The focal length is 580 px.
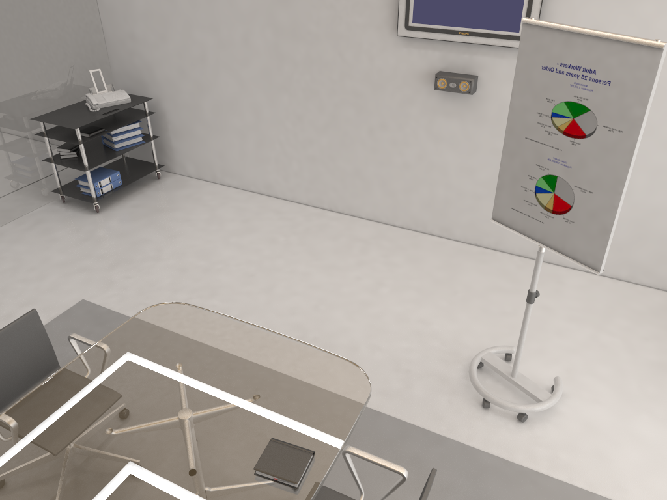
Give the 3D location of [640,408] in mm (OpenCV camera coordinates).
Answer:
(1803, 931, 3390)

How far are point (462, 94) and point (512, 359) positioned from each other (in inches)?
79.2

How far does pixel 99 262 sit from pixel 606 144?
12.7 ft

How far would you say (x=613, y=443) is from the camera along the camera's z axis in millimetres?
3178

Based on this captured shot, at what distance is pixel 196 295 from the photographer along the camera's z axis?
4366 mm

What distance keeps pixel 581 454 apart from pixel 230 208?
3.70m

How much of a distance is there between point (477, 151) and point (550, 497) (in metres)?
2.62

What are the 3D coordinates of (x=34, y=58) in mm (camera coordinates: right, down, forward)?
(-2677, -1720, 5178)

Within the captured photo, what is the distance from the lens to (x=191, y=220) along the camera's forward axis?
17.6ft

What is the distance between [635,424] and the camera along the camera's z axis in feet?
10.8

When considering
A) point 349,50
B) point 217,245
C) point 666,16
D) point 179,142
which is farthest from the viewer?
point 179,142

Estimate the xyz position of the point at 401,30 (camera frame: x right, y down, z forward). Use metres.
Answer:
(0.51, -1.64, 4.33)

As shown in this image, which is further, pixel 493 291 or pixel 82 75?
pixel 82 75

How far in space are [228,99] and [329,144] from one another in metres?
1.11

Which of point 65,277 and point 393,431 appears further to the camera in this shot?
point 65,277

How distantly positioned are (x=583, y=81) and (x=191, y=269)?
10.6 ft

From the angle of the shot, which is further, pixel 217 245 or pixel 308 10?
pixel 217 245

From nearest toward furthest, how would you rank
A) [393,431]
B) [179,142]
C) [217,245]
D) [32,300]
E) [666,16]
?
[393,431] < [666,16] < [32,300] < [217,245] < [179,142]

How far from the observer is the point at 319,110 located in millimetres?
5052

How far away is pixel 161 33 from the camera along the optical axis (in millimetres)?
5451

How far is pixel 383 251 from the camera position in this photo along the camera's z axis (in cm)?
488

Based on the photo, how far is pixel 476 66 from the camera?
4254 mm

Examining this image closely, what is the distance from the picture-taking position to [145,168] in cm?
604
